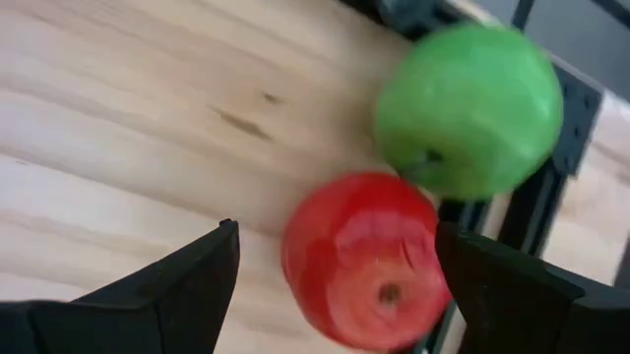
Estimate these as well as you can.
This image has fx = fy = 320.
**Question:** A list of the two items meant to run from right to left was accidentally written left to right. Which item heads that mistaken list, the red apple at column 364, row 260 or the green apple at column 468, row 109?
**Answer:** the red apple

**Question:** Seen by the camera, which item is not farther right, the red apple at column 364, row 260 or the green apple at column 468, row 109?
**Answer:** the red apple

